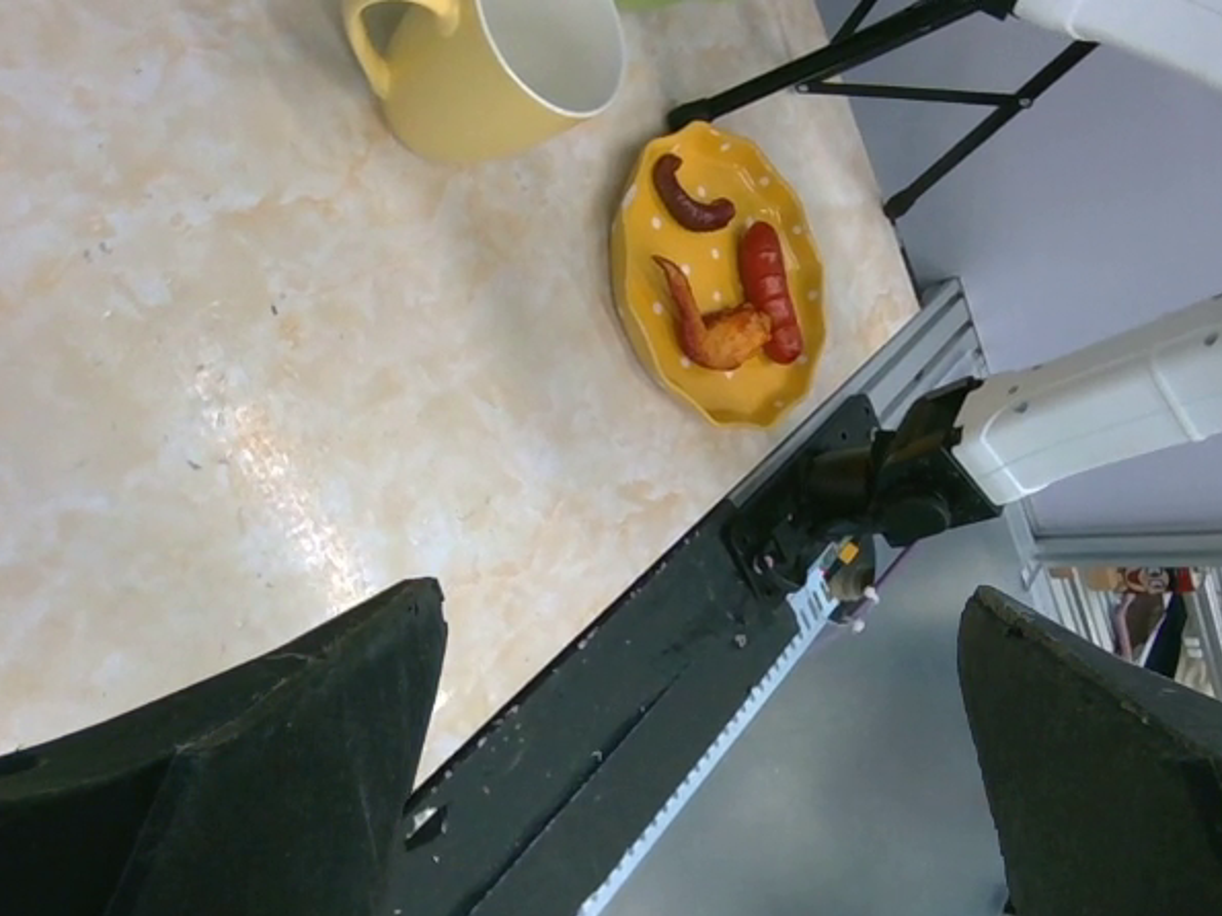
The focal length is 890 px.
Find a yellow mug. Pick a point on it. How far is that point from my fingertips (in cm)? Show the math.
Where the fingertips would meet: at (692, 608), depth ≈ 14.9 cm
Yellow mug: at (493, 72), depth ≈ 35.7 cm
Forward = object depth − fingertip depth = 35.7 − 14.9 = 20.8 cm
Right of the fingertips ≈ -8.0 cm
Down from the fingertips ≈ -18.9 cm
Straight-line distance = √(forward² + right² + down²) = √(20.8² + (-8.0)² + (-18.9)²) = 29.2 cm
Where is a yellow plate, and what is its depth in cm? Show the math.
Location: (746, 395)
Opposite edges: (711, 127), (723, 425)
Size in the image = √((723 − 711)² + (425 − 127)²) = 298 px
True size ≈ 19.0 cm
Depth = focal length × true size / size in the image = 890 × 19.0 / 298 = 56.7 cm
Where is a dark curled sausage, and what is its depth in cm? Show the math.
Location: (705, 216)
Opposite edges: (654, 169), (721, 227)
Size in the image = √((721 − 654)² + (227 − 169)²) = 89 px
True size ≈ 5.4 cm
Depth = focal length × true size / size in the image = 890 × 5.4 / 89 = 54.0 cm
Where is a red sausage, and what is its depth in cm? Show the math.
Location: (758, 247)
Opposite edges: (752, 225), (784, 363)
Size in the image = √((784 − 752)² + (363 − 225)²) = 142 px
True size ≈ 9.3 cm
Depth = focal length × true size / size in the image = 890 × 9.3 / 142 = 58.3 cm
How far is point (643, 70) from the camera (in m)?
0.555
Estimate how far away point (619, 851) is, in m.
0.495
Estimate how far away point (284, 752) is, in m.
0.093
